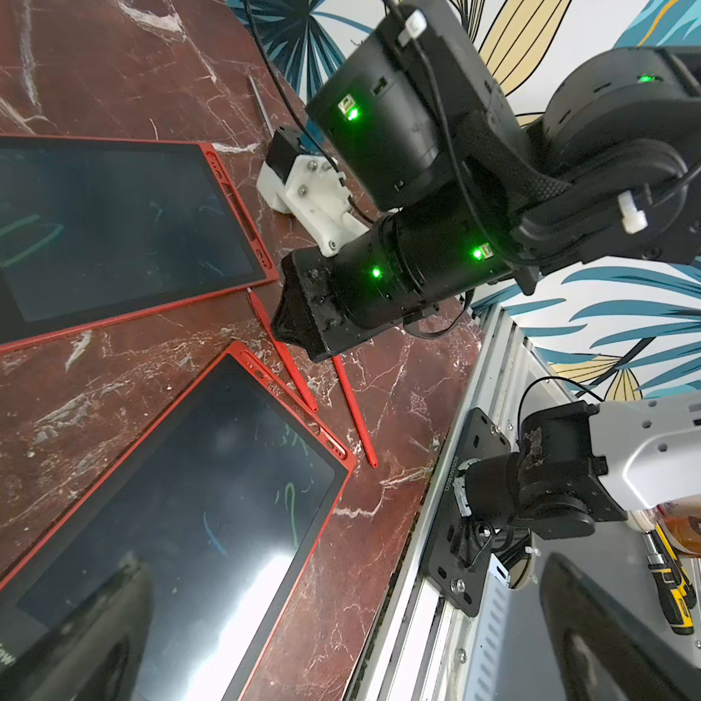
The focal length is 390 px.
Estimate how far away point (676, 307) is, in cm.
51.8
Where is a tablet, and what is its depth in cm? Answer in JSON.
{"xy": [72, 235], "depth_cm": 27.5}
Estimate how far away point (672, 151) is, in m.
0.14
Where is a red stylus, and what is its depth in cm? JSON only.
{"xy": [255, 302], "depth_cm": 35.0}
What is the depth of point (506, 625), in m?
0.38
